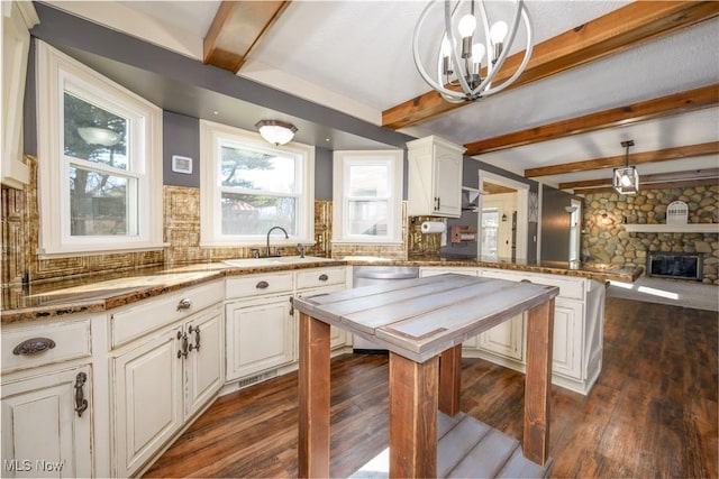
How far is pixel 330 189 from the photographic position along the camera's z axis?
10.6ft

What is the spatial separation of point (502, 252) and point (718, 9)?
4708 millimetres

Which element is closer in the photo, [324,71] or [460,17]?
[460,17]

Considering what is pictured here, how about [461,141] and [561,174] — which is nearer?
[461,141]

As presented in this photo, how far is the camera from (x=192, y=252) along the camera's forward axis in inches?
93.6

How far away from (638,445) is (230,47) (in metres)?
3.31

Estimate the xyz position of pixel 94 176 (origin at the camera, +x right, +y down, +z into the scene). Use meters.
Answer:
(-1.67, -0.40, 1.80)

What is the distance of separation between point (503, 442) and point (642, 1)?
243cm

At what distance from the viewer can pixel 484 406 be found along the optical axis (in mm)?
1978

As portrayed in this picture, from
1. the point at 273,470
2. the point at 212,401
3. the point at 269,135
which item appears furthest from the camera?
the point at 269,135

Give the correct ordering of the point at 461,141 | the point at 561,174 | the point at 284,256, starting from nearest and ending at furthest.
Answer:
1. the point at 284,256
2. the point at 461,141
3. the point at 561,174

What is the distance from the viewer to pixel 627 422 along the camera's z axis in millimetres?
1811

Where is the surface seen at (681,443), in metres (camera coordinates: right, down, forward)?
(1.82, 1.15, 1.61)

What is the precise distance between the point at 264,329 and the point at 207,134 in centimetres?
169

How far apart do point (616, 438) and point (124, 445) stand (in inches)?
102

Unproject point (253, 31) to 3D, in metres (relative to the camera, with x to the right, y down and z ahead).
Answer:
(-0.59, -1.16, 1.59)

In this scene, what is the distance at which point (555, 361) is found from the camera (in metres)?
2.24

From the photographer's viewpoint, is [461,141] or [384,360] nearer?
[384,360]

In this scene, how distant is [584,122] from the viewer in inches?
117

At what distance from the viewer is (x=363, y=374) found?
2.38 metres

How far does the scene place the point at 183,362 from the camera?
1.60 meters

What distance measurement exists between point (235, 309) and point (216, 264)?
18.6 inches

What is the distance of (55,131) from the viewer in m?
1.50
